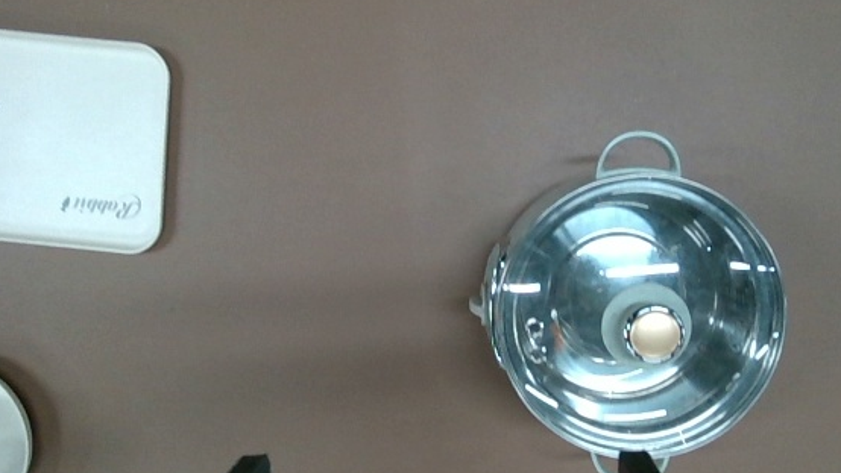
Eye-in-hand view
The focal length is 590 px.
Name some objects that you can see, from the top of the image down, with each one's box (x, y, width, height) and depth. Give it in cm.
1. glass lid pot: [475, 132, 310, 326]; 45.5 cm
2. white round object: [628, 308, 55, 54]; 44.7 cm

